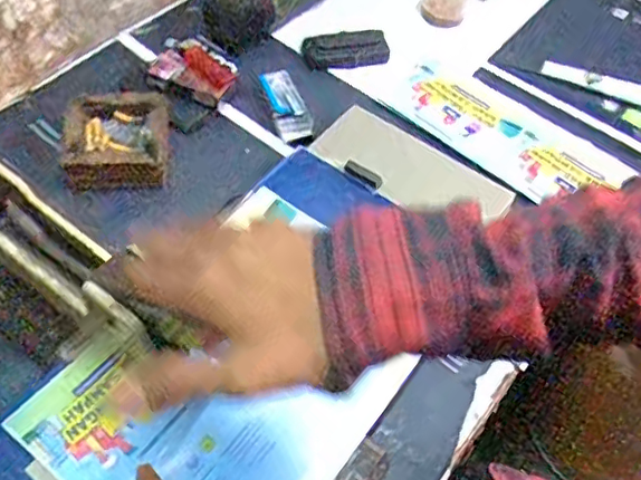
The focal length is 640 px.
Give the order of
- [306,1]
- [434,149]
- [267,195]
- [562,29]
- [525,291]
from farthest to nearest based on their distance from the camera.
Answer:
[562,29], [306,1], [434,149], [267,195], [525,291]

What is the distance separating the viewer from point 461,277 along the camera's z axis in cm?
25.4

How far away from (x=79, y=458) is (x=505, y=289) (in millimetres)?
369

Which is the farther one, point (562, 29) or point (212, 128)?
point (562, 29)

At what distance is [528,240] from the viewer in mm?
264

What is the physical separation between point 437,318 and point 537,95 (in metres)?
0.627

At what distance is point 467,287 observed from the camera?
0.254 m

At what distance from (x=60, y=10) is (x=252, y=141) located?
0.892 feet

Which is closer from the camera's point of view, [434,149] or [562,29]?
[434,149]

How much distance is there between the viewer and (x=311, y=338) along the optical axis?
0.837ft

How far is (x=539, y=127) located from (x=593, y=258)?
1.709 feet

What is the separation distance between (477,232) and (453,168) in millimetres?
441

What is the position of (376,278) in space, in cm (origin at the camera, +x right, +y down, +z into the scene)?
(2.2, 1.5, 25.4)

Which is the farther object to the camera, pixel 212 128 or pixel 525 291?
pixel 212 128

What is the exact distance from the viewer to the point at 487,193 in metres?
0.678

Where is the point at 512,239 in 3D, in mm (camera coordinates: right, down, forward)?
(78, 0, 262)

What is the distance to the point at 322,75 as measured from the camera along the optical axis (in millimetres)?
768

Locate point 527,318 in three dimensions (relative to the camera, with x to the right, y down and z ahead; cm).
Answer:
(8.5, 3.2, 26.4)

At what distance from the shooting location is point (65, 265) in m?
0.545

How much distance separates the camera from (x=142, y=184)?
2.083 ft

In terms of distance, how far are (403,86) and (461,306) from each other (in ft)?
1.874

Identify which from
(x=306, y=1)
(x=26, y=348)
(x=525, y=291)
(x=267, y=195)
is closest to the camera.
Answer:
(x=525, y=291)

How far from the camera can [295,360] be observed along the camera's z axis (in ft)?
0.841
